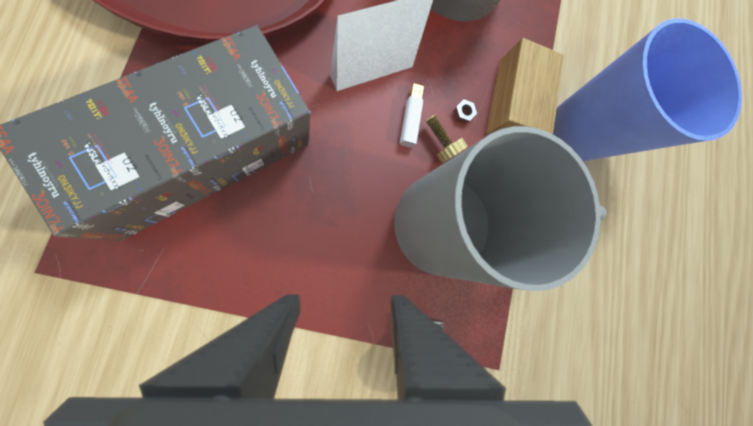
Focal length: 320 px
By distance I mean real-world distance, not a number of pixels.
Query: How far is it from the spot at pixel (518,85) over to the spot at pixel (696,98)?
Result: 5 in
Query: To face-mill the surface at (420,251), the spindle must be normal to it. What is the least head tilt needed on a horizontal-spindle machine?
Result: 0°
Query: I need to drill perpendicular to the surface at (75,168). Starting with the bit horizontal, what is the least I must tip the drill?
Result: 90°
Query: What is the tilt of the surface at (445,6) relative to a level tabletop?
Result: 90°
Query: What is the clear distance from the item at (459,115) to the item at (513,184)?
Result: 2 in
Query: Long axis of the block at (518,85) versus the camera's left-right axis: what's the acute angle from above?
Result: 77°
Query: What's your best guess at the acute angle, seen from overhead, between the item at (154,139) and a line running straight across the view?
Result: 32°
